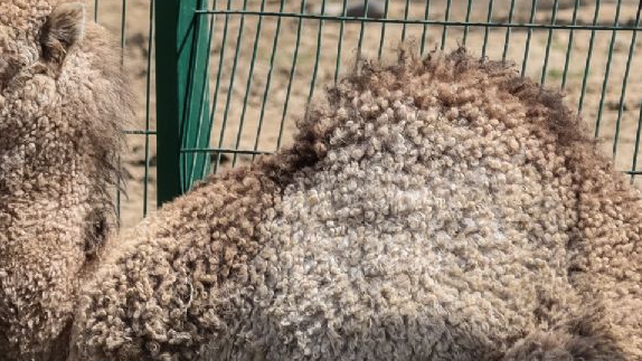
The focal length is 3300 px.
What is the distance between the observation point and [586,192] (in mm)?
10626

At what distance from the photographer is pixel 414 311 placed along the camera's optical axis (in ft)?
33.8

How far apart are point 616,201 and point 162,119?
288 centimetres

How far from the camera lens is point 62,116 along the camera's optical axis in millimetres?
11412

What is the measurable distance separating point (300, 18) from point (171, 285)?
203 cm

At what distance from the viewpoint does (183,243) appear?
10.9 meters

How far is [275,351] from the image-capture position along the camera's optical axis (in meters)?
10.5

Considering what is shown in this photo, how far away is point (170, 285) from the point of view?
10810 millimetres

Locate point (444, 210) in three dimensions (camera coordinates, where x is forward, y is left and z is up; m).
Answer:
(10.56, -0.39, -0.10)

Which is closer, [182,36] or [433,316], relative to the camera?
[433,316]

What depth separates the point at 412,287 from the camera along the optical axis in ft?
33.9

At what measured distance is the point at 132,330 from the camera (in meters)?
10.8

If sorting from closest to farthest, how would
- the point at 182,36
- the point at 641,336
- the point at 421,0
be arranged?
the point at 641,336 < the point at 182,36 < the point at 421,0

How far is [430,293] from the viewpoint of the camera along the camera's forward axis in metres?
10.3

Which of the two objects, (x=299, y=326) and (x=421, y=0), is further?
(x=421, y=0)

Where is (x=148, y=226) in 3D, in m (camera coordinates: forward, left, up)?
(11.20, 0.59, -0.16)

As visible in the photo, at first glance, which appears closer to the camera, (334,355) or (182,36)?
(334,355)

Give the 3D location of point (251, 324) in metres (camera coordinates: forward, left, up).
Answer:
(10.63, 0.23, -0.46)

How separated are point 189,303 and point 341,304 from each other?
23.8 inches

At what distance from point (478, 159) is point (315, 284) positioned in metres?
0.68

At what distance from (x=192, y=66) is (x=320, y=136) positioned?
2.19 m

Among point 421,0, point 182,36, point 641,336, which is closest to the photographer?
point 641,336

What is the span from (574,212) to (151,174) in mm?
9527
